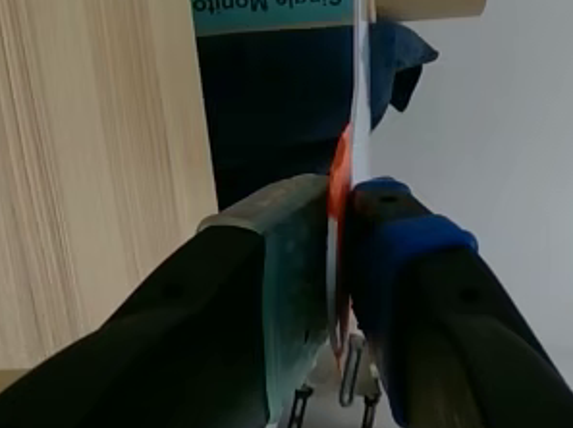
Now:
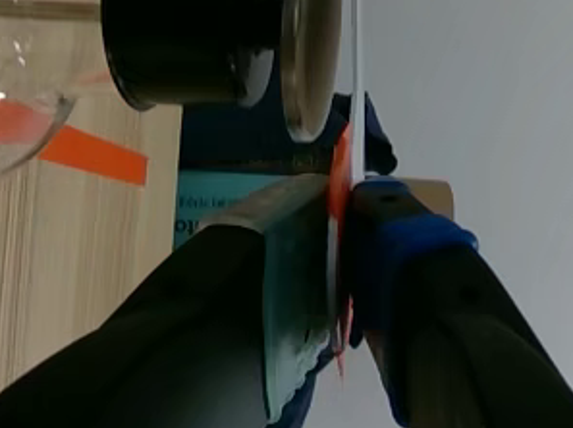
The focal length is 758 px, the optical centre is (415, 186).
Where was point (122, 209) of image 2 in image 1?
out of view
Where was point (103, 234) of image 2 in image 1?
[110, 13]
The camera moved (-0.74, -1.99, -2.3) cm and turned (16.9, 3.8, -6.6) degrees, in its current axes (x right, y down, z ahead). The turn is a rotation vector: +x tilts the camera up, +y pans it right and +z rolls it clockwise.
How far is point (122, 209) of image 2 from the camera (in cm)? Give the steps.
Match in image 1: out of view, so can't triangulate
Depth by eye ≈ 43.8 cm
